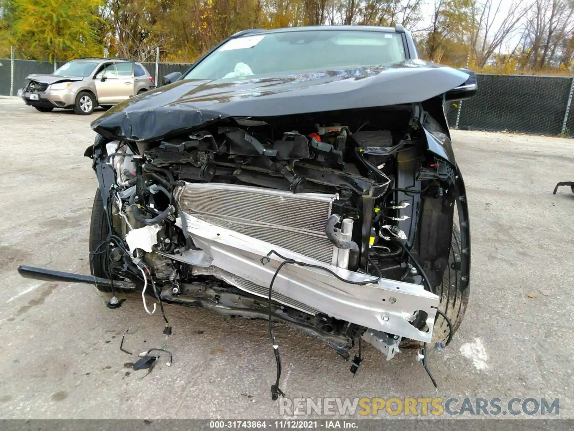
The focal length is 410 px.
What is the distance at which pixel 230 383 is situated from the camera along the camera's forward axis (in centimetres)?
201

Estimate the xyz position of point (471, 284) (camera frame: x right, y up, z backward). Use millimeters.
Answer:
(1395, -520, -3061)

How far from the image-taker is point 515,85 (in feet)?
41.3

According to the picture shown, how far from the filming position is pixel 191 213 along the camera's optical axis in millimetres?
2043

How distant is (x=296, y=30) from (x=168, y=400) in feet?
9.77

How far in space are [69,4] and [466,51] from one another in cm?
1981

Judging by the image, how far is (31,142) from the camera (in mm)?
7637

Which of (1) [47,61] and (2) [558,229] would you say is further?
(1) [47,61]

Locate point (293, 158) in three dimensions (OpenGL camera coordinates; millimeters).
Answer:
(29, 253, -1814)

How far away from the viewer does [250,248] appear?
1.91m

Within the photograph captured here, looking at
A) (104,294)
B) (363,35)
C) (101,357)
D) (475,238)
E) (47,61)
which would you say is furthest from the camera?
(47,61)

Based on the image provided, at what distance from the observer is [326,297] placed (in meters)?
1.82

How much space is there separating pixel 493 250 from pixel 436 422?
230 centimetres

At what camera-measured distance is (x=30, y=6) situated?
16203mm

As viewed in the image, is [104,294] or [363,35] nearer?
[104,294]

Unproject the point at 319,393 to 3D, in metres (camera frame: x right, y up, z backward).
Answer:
(0.16, -0.86, -1.97)

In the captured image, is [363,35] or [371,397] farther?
[363,35]

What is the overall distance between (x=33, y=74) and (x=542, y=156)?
13.9 metres

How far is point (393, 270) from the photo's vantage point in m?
1.95

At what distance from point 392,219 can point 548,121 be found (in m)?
13.7

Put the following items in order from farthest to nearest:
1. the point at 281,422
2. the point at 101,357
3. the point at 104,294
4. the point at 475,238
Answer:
the point at 475,238 > the point at 104,294 > the point at 101,357 > the point at 281,422

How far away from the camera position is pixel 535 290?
3000 mm

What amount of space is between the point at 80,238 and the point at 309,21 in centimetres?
1719
